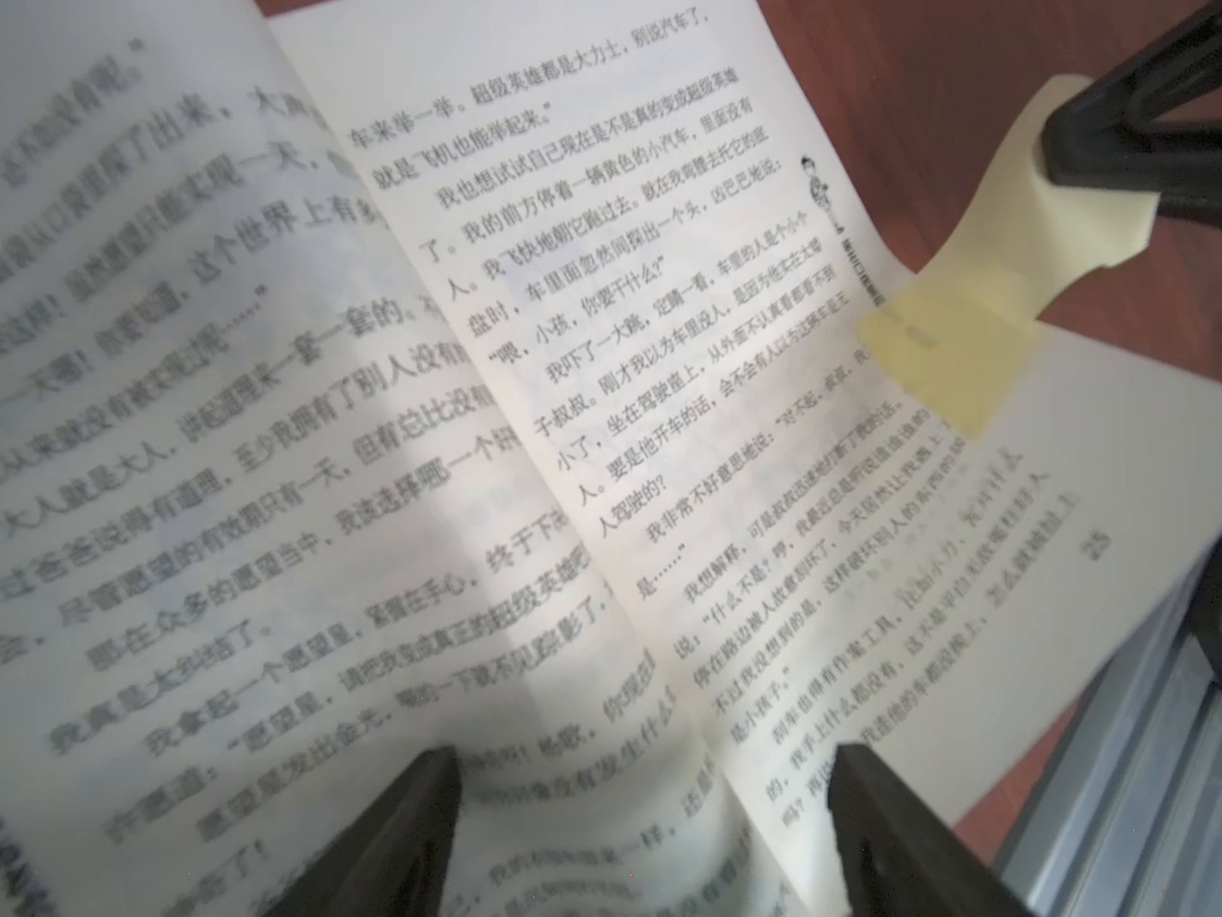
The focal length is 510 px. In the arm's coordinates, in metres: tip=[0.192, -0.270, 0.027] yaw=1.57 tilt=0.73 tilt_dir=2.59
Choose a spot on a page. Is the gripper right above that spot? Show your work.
Page: at (266, 578)
Where the gripper would land: (644, 748)
Offset right in the image ≈ -0.065 m
Offset up in the image ≈ 0.031 m
Image right, in the arm's axes = (cos(yaw), sin(yaw)) = (cos(1.57), sin(1.57)) = (0.001, 1.000)
Image up, in the arm's axes = (-sin(yaw), cos(yaw)) = (-1.000, 0.001)
Move = offset right × image right + offset up × image up = -0.065 × (0.001, 1.000) + 0.031 × (-1.000, 0.001) = (-0.031, -0.065) m
Goal = tip + move = (0.192, -0.270) + (-0.031, -0.065) = (0.161, -0.335) m
Length of the move = √((-0.031)² + (-0.065)²) = 0.072 m
Lined up (within 0.02 m)? 0.072 ≥ 0.02, so no
